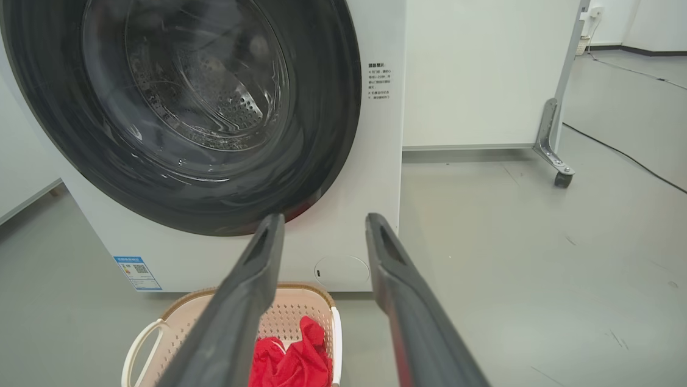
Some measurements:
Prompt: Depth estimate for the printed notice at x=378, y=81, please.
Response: roughly 414 millimetres

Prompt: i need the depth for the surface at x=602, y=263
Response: roughly 694 millimetres

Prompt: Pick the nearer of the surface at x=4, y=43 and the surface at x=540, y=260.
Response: the surface at x=4, y=43

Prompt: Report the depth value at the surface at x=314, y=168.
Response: roughly 454 millimetres

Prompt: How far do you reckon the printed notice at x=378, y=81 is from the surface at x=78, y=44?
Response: roughly 412 millimetres

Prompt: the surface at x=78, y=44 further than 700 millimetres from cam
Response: no

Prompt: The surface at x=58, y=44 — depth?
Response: roughly 394 millimetres

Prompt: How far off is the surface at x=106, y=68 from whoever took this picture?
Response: roughly 438 millimetres

